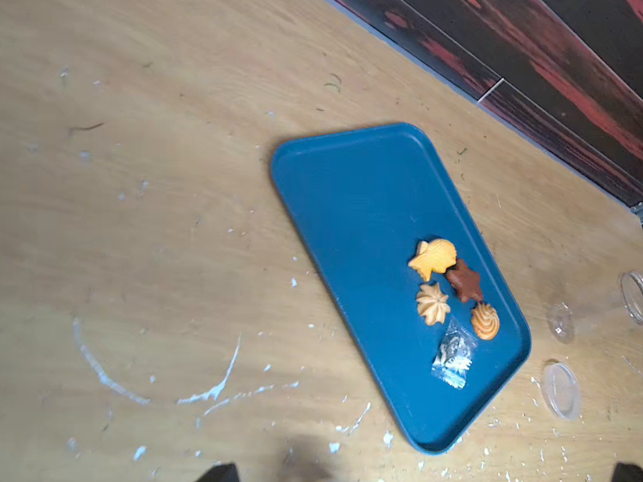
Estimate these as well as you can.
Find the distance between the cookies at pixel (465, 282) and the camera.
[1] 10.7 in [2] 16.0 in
[2]
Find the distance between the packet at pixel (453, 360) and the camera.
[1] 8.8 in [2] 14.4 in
[2]
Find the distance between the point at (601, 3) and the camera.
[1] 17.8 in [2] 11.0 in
[1]
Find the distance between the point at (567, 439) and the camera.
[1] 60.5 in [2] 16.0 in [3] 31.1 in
[2]
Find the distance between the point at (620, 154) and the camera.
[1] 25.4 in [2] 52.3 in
[1]
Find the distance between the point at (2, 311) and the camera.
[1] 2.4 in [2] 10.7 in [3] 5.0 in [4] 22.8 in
[2]
